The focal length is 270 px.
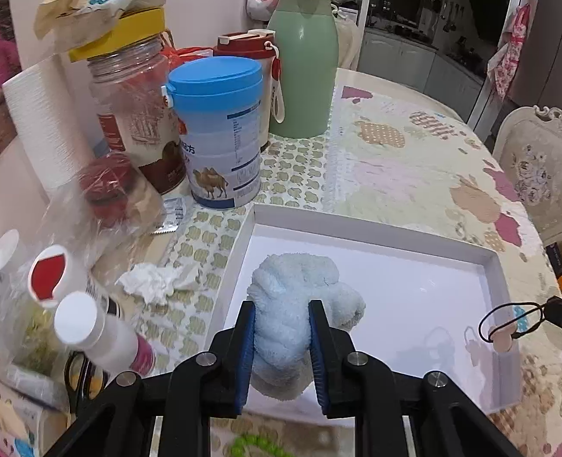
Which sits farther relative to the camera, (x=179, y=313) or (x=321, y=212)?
(x=321, y=212)

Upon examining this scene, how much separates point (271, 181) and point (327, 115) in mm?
194

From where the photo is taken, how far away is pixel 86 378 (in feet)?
0.599

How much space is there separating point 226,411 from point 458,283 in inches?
12.83

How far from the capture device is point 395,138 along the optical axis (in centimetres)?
48.6

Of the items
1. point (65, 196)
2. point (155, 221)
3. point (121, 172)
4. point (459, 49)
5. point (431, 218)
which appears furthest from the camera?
point (459, 49)

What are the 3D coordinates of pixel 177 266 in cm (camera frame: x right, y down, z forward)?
(-11.6, 4.2, 28.0)

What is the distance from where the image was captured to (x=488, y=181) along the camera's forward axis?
43.8 centimetres

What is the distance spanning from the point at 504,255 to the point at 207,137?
1.516 feet

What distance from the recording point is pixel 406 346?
230mm

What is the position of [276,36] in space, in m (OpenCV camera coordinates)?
(-0.008, -0.294, 0.328)

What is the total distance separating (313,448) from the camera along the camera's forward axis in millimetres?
171

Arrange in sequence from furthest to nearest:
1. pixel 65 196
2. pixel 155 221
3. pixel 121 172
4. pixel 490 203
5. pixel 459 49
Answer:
pixel 459 49 > pixel 490 203 > pixel 155 221 > pixel 121 172 > pixel 65 196

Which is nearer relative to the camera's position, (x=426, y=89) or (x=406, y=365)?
(x=406, y=365)

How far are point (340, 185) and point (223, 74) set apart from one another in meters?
0.230

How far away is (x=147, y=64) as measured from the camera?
9.30 inches

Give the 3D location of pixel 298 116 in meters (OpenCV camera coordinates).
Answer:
(0.030, -0.190, 0.423)

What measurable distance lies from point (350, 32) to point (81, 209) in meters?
1.453

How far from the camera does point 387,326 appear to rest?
0.244m

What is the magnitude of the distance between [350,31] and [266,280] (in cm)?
147.8

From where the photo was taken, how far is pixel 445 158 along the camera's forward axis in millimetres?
463

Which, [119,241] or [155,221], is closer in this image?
[119,241]

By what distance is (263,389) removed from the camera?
0.116 meters
